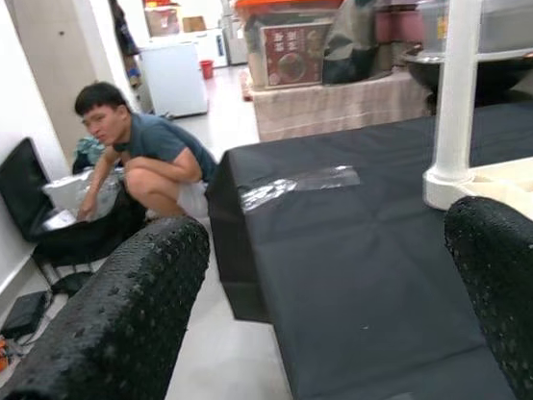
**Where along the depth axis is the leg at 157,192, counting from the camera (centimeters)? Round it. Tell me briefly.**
Along the camera's viewing axis, the leg at 157,192 is 147 cm out.

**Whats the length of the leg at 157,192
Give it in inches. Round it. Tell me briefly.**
The true length of the leg at 157,192, not its pixel size, is 8 in.

